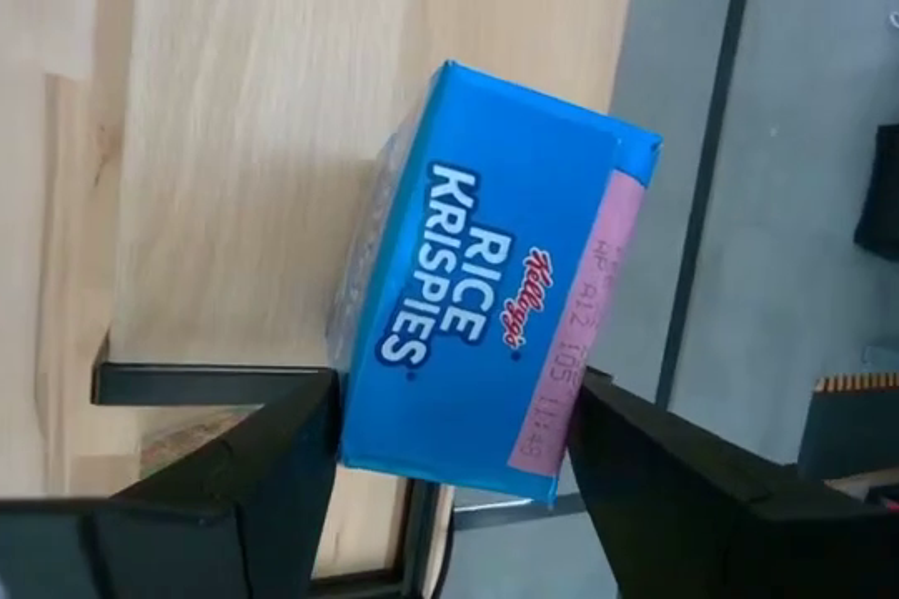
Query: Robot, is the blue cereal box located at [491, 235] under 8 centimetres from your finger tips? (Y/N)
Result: Y.
